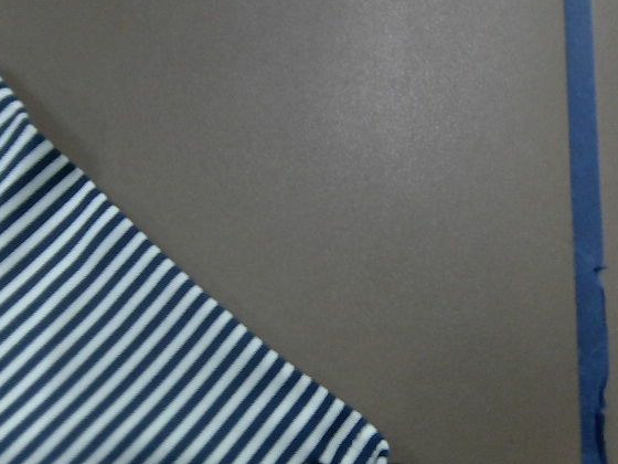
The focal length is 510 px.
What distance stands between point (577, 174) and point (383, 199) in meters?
0.069

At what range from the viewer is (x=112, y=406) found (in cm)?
15.7

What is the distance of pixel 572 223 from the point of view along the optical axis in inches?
6.92

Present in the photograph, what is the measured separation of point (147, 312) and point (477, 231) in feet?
0.370

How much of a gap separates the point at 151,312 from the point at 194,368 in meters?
0.023

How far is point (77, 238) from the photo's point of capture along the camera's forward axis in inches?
6.57

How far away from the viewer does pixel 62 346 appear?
160 mm

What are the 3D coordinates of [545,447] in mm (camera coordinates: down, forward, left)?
(69, 165, -76)

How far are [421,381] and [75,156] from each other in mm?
138

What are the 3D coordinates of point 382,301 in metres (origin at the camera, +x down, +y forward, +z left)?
(0.023, 0.170, -0.024)

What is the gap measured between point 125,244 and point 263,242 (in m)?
0.045

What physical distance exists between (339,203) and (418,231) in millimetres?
29

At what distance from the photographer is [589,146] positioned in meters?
0.180

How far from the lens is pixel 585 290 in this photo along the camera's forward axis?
0.172 metres

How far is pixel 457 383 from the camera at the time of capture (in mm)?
167

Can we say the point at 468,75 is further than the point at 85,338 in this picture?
Yes

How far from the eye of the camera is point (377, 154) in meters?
0.178

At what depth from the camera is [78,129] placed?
17.6 cm

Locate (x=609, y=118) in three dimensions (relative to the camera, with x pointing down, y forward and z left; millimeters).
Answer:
(-41, 182, -108)

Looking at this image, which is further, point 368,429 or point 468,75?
point 468,75
